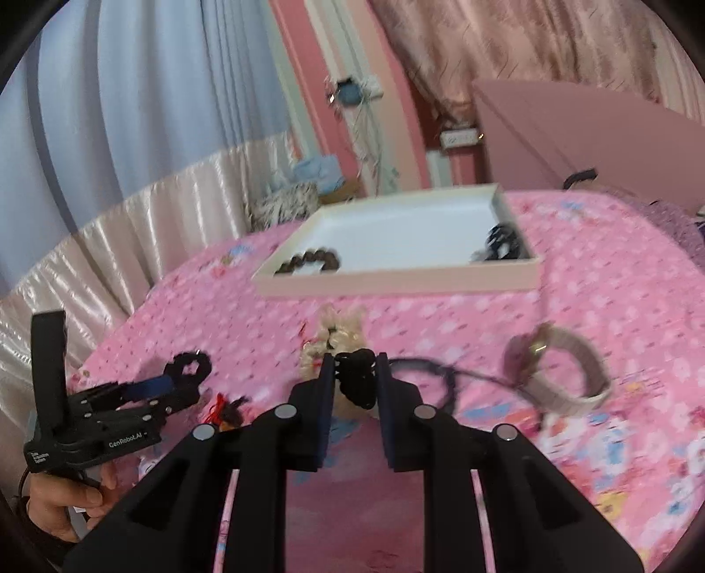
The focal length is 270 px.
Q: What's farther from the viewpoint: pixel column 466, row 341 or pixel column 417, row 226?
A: pixel column 417, row 226
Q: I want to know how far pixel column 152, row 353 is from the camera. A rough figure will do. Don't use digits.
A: thirty-one centimetres
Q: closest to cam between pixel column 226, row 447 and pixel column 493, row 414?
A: pixel column 226, row 447
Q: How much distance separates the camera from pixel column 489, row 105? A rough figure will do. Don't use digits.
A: seventy-one centimetres
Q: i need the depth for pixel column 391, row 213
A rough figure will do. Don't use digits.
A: forty-six centimetres
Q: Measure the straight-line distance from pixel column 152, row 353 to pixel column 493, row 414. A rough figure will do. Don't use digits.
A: forty-two centimetres
